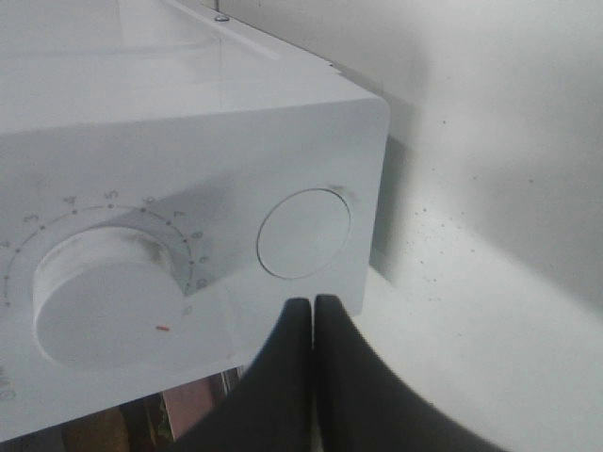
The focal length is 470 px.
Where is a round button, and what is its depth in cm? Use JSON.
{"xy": [303, 234], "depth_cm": 15.8}
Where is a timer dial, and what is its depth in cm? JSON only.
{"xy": [99, 298], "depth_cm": 11.7}
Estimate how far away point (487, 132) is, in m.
0.141
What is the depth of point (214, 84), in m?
0.152
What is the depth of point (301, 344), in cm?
9.3
